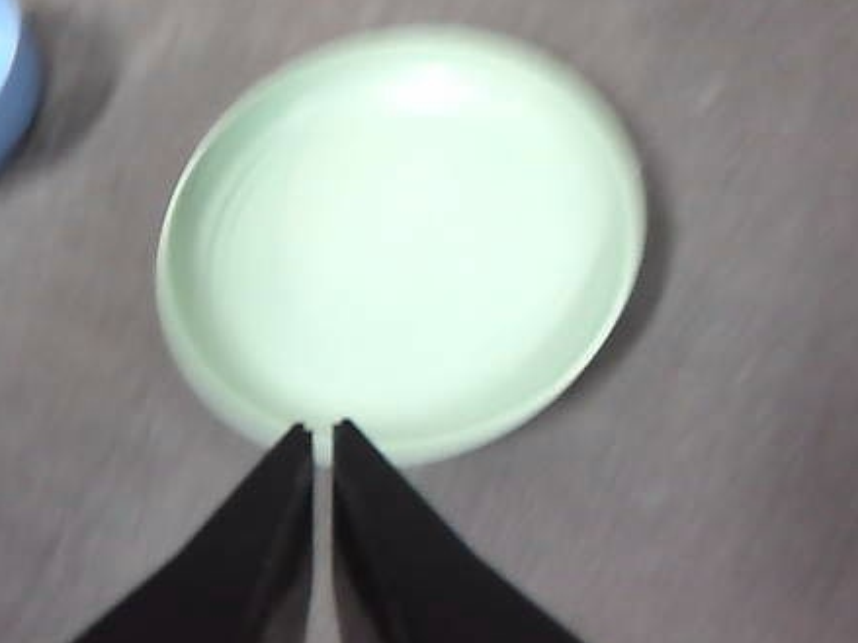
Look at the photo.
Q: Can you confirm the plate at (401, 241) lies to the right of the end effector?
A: yes
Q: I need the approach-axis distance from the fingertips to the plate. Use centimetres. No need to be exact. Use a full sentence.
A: Depth-wise, along the approach, the plate lies in front of the fingers by 25 centimetres.
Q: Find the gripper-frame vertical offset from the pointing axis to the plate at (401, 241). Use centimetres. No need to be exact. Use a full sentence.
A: The up/down move of the end effector in its own frame that lines it up with the plate at (401, 241) is 7 centimetres down.
